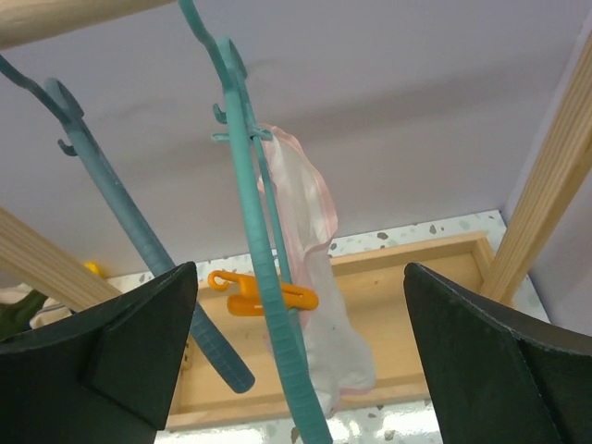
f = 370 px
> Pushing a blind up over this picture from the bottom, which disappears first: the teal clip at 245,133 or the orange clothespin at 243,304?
the orange clothespin
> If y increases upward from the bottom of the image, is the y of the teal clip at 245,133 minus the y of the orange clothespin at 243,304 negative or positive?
positive
